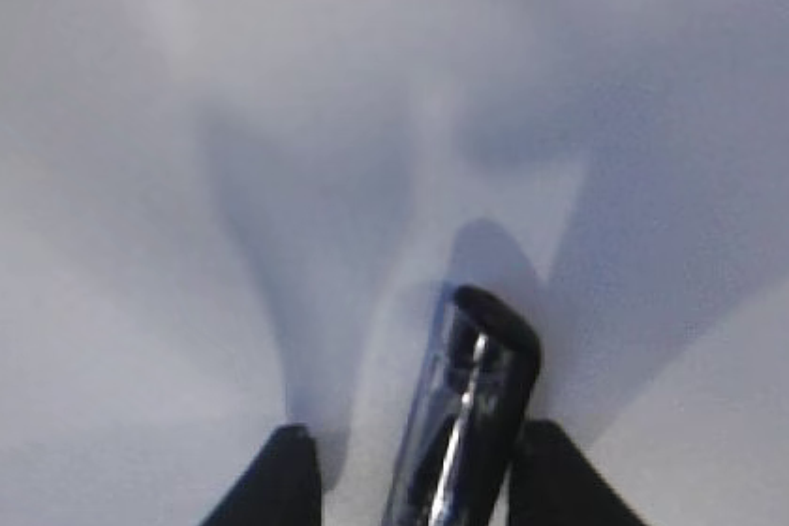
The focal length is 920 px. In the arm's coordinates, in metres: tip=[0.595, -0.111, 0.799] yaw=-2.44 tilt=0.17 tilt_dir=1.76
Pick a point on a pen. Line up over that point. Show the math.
Pen: pixel (485, 354)
Where the gripper would land: (407, 450)
Offset right in the picture ≈ 0.010 m
Offset up in the picture ≈ 0.019 m
Picture right, in the arm's axes = (cos(yaw), sin(yaw)) = (cos(-2.44), sin(-2.44)) = (-0.764, -0.645)
Picture up, in the arm's axes = (-sin(yaw), cos(yaw)) = (0.645, -0.764)
Move = offset right · picture right + offset up · picture up = 0.010 · (-0.764, -0.645) + 0.019 · (0.645, -0.764) = (0.005, -0.021) m
Target = tip + move = (0.595, -0.111) + (0.005, -0.021) = (0.600, -0.132) m
Distance to move = √(0.005² + (-0.021)²) = 0.022 m
Lined up before moving (within 0.02 m)? 0.022 ≥ 0.02, so no
